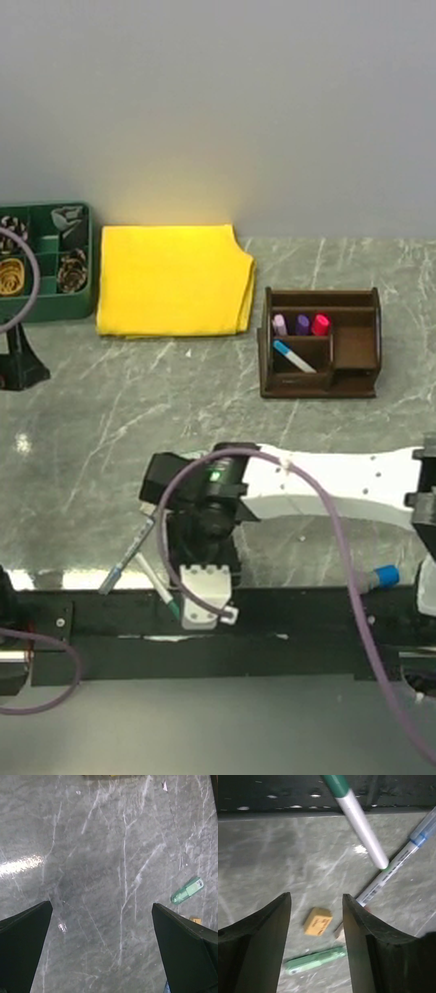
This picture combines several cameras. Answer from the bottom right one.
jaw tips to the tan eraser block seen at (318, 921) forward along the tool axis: 2 cm
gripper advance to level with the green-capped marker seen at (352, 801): 6 cm
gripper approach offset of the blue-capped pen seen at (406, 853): 6 cm
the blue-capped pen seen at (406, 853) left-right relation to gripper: Right
